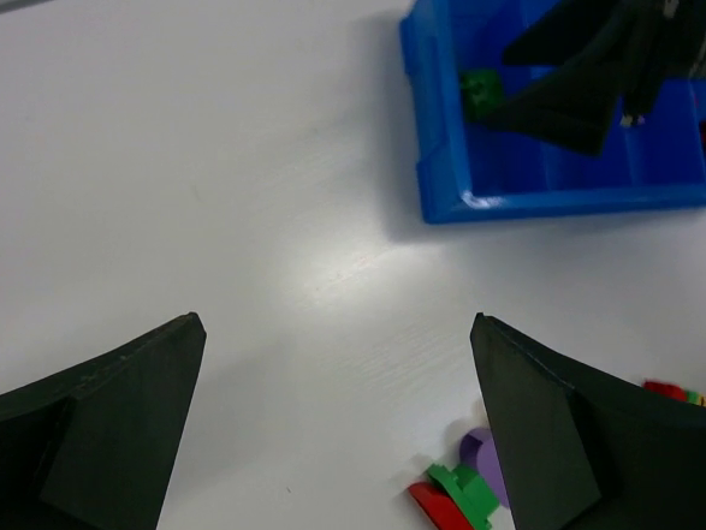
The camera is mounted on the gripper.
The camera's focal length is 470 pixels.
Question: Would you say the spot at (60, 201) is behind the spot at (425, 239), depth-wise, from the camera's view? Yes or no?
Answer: No.

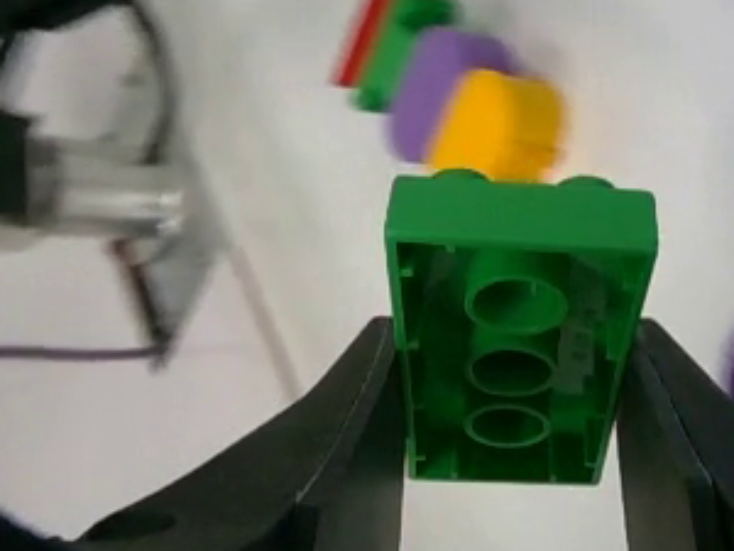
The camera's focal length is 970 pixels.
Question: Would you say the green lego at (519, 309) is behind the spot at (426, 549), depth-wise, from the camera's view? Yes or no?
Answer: No.

